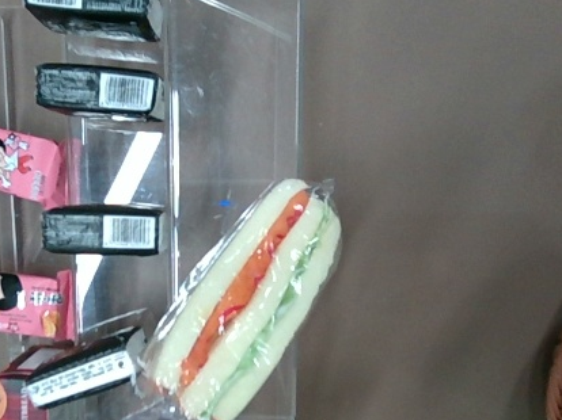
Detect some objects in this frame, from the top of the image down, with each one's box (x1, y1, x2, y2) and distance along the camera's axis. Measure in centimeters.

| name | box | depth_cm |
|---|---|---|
| black snack package | [37, 64, 164, 121] | 30.9 |
| black snack package | [42, 205, 166, 256] | 32.4 |
| black snack package | [24, 327, 147, 409] | 33.7 |

